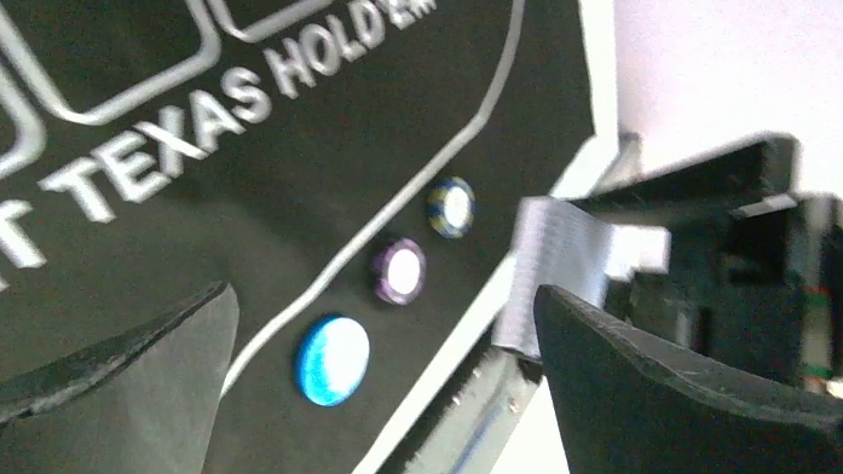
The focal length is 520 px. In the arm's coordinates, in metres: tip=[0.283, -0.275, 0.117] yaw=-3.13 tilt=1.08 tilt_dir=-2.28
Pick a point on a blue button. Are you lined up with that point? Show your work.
Blue button: pixel (333, 358)
Going straight down, the gripper lands at: (179, 247)
Error right in the image ~ 0.085 m
Error up in the image ~ -0.077 m
Image right, in the arm's axes = (cos(yaw), sin(yaw)) = (cos(-3.13), sin(-3.13)) = (-1.000, -0.012)
Image up, in the arm's axes = (-sin(yaw), cos(yaw)) = (0.012, -1.000)
Move = error right * image right + error up * image up = 0.085 * (-1.000, -0.012) + (-0.077) * (0.012, -1.000) = (-0.086, 0.076) m
Goal = tip + move = (0.283, -0.275) + (-0.086, 0.076) = (0.197, -0.199) m
Length of the move = sqrt((-0.086)**2 + 0.076**2) = 0.115 m
Lined up (within 0.02 m)? 0.115 >= 0.02, so no
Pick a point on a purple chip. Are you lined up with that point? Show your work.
Purple chip: pixel (400, 270)
Going straight down, the gripper lands at: (179, 247)
Error right in the image ~ 0.140 m
Error up in the image ~ -0.036 m
Image right, in the arm's axes = (cos(yaw), sin(yaw)) = (cos(-3.13), sin(-3.13)) = (-1.000, -0.012)
Image up, in the arm's axes = (-sin(yaw), cos(yaw)) = (0.012, -1.000)
Move = error right * image right + error up * image up = 0.140 * (-1.000, -0.012) + (-0.036) * (0.012, -1.000) = (-0.140, 0.034) m
Goal = tip + move = (0.283, -0.275) + (-0.140, 0.034) = (0.143, -0.241) m
Length of the move = sqrt((-0.140)**2 + 0.034**2) = 0.144 m
Lined up (within 0.02 m)? 0.144 >= 0.02, so no
